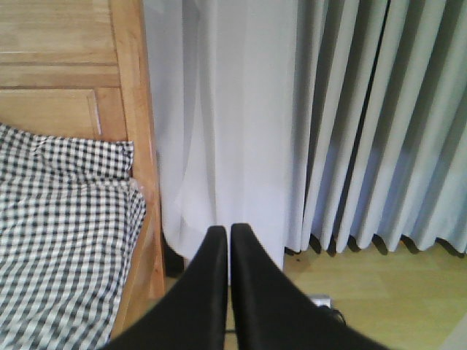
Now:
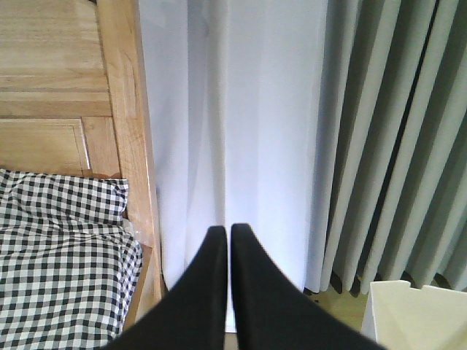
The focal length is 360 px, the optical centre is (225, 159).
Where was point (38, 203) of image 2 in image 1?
[58, 160]
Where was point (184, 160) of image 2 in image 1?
[180, 129]
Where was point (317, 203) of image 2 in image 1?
[296, 170]
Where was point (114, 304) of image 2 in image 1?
[126, 232]
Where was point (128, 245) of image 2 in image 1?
[134, 195]
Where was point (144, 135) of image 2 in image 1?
[146, 103]
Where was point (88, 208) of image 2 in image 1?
[100, 165]
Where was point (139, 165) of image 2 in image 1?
[142, 129]
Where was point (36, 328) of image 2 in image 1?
[65, 247]
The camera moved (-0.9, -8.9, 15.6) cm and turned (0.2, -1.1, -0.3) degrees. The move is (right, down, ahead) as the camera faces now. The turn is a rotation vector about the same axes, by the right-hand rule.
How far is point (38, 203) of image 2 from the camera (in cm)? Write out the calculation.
Same point in image 1: (58, 160)
Lens distortion: small
Corrected for the turn = (58, 160) rotated by (-0.2, 1.1, 0.3) degrees = (66, 160)
Parallax in y = 160 - 203 = -43 px
Pixels from centre = 160 - 159 = 1 px
Depth = (focal length × move down - pixels from centre × move ahead) / parallax = (360 × (-8.9) - 1 × 15.6) / (-43) = (-3204 - 15.6) / (-43) = -3219.6 / (-43) = 74.9 cm
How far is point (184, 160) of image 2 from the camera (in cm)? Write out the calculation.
Same point in image 1: (180, 129)
Lens distortion: small
Corrected for the turn = (180, 129) rotated by (-0.2, 1.1, 0.3) degrees = (187, 130)
Parallax in y = 130 - 160 = -30 px
Pixels from centre = 130 - 159 = -29 px
Depth = (focal length × move down - pixels from centre × move ahead) / parallax = (360 × (-8.9) - (-29) × 15.6) / (-30) = (-3204 - (-452.4)) / (-30) = -2751.6 / (-30) = 91.7 cm
